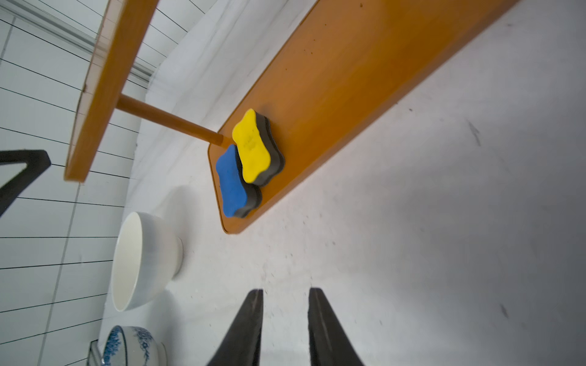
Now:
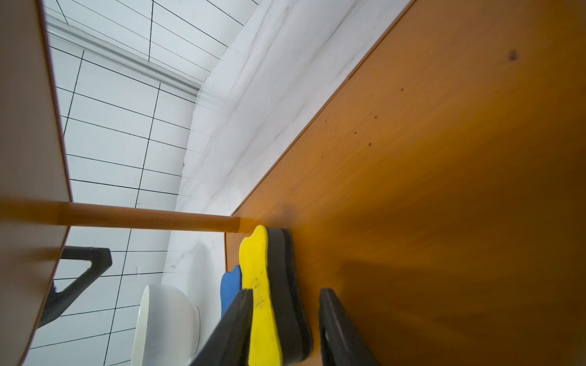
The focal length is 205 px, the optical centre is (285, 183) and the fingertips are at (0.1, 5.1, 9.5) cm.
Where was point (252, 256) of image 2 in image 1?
[244, 127]
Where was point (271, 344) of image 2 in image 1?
[263, 157]
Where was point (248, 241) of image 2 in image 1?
[240, 123]
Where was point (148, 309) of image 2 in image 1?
[141, 225]
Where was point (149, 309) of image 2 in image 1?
[141, 225]
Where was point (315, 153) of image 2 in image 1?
[279, 69]
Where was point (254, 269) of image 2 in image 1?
[246, 132]
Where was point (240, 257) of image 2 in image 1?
[234, 136]
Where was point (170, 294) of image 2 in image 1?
[157, 220]
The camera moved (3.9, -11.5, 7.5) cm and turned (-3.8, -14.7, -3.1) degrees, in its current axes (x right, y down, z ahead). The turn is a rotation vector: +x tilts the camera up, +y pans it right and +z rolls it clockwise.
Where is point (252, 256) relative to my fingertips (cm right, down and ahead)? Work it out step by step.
Match in image 1: (244, 127)
Lens distortion: small
Corrected for the turn = (244, 127) rotated by (3.8, 14.7, 3.1) degrees = (300, 112)
Shift in y = 112 - 256 = -144 px
Pixels from centre = 112 - 183 = -71 px
Depth = (focal length · move down - pixels from centre · move ahead) / shift = (205 · (-11.5) - (-71) · 7.5) / (-144) = (-2357.5 - (-532.5)) / (-144) = -1825 / (-144) = 12.7 cm
Right of the camera ≈ -2.0 cm
Down from the camera ≈ 4.3 cm
Offset = (right, down, depth) - fingertips = (-2.0, 4.3, 12.7) - (0.1, 5.1, 9.5) = (-2.1, -0.8, 3.2) cm
If I closed now, would that point be between the fingertips? no
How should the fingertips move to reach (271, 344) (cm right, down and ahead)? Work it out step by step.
Match in image 1: (263, 157)
Lens distortion: small
Corrected for the turn = (263, 157) rotated by (3.8, 14.7, 3.1) degrees = (318, 143)
Shift in y = 143 - 344 = -201 px
Pixels from centre = 143 - 183 = -40 px
Depth = (focal length · move down - pixels from centre · move ahead) / shift = (205 · (-11.5) - (-40) · 7.5) / (-201) = (-2357.5 - (-300)) / (-201) = -2057.5 / (-201) = 10.2 cm
Right of the camera ≈ -0.7 cm
Down from the camera ≈ 7.5 cm
Offset = (right, down, depth) - fingertips = (-0.7, 7.5, 10.2) - (0.1, 5.1, 9.5) = (-0.8, 2.4, 0.7) cm
If I closed now, would that point be between the fingertips? no
